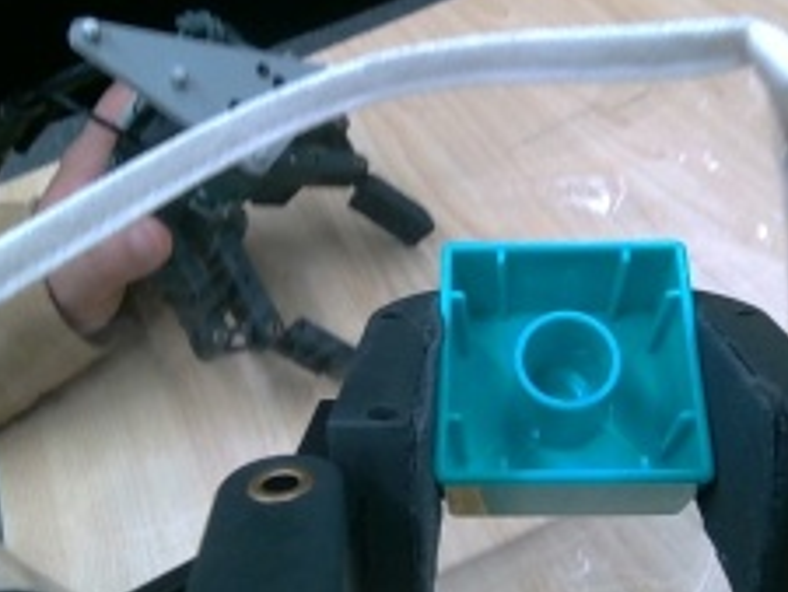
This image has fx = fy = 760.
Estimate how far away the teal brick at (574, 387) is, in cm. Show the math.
Real size ≈ 3.6 cm
Opposite edges: (574, 243), (574, 513)
Size in pixels = 513 − 243 = 270 px
Distance from the camera = focal length × real size / size in pixels = 760 × 3.6 / 270 = 10.1 cm
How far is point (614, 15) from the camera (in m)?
0.48
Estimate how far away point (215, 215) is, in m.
0.30
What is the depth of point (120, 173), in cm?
16.1
